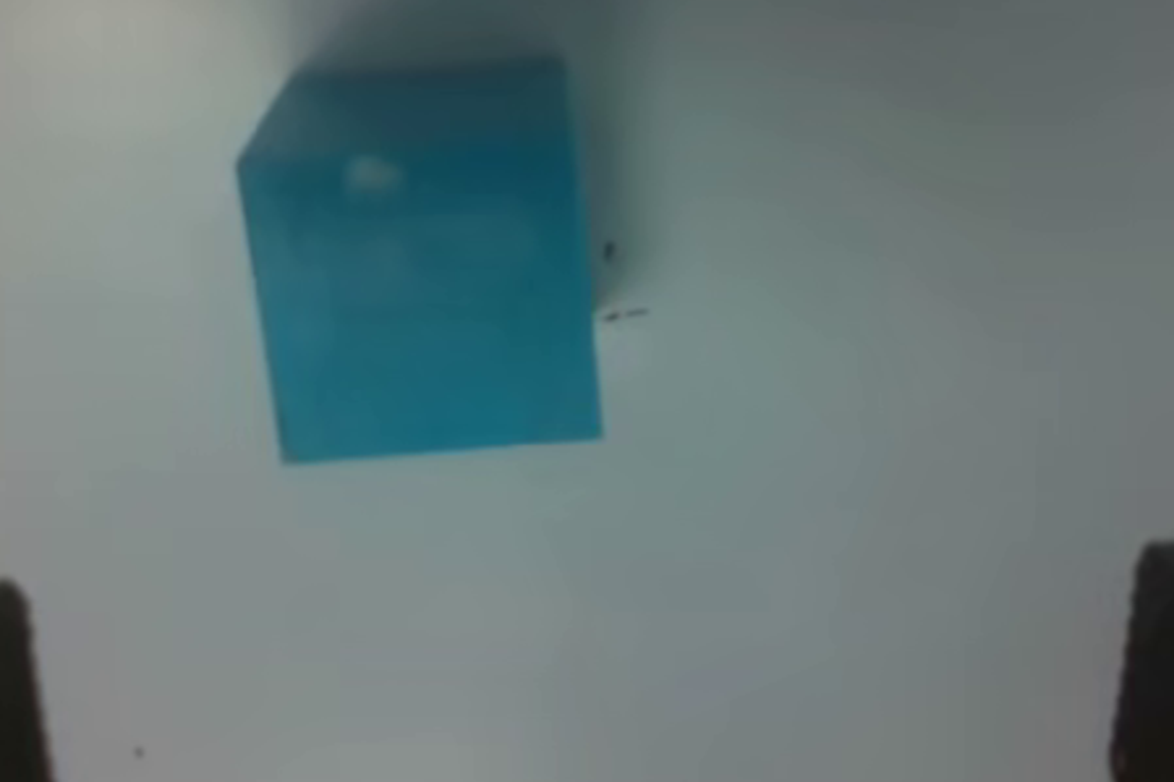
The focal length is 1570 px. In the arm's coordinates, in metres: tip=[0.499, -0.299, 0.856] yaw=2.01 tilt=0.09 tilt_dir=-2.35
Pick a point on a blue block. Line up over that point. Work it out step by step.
Blue block: at (417, 234)
Spot straight below the gripper: (557, 315)
Error right in the picture ≈ -0.017 m
Error up in the picture ≈ 0.010 m
Picture right, in the arm's axes = (cos(yaw), sin(yaw)) = (cos(2.01), sin(2.01)) = (-0.425, 0.905)
Picture up, in the arm's axes = (-sin(yaw), cos(yaw)) = (-0.905, -0.425)
Move = error right × picture right + error up × picture up = -0.017 × (-0.425, 0.905) + 0.010 × (-0.905, -0.425) = (-0.002, -0.020) m
New position = tip + move = (0.499, -0.299) + (-0.002, -0.020) = (0.497, -0.319) m
Length of the move = √((-0.002)² + (-0.020)²) = 0.02010 m
Lined up to begin with (within 0.02 m)? 0.02010 ≥ 0.02, so no
